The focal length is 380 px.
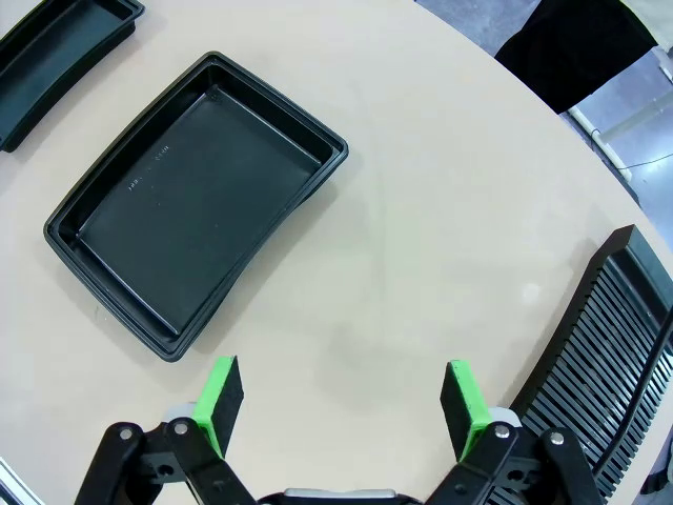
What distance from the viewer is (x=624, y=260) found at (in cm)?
27.6

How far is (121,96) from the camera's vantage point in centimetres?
26.4

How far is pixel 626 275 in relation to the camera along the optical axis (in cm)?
28.3

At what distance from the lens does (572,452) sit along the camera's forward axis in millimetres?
77

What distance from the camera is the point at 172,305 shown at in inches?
9.65

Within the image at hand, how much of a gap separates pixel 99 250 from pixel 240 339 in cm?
12.6

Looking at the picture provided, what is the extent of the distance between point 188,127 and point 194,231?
3.34 inches

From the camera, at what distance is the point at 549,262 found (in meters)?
0.300

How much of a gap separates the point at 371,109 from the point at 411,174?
0.210 ft

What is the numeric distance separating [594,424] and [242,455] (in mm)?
302

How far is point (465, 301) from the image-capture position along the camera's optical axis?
0.281 m

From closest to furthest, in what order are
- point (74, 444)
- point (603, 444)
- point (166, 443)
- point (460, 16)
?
1. point (166, 443)
2. point (74, 444)
3. point (603, 444)
4. point (460, 16)

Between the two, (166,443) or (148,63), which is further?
(148,63)

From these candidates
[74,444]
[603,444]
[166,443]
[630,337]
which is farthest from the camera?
[630,337]

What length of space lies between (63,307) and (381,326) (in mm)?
243

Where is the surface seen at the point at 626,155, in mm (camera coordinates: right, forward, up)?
(1475, 1455, 544)

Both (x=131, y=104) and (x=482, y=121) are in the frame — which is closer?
(x=131, y=104)

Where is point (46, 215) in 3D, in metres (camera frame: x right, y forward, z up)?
(-0.235, 0.239, 0.038)

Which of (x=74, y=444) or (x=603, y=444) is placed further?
(x=603, y=444)

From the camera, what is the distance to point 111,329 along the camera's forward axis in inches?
9.33

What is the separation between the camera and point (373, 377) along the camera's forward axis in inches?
10.29

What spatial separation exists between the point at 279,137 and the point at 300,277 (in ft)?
0.357

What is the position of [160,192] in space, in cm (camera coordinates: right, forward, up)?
(-13.1, 25.5, 5.2)
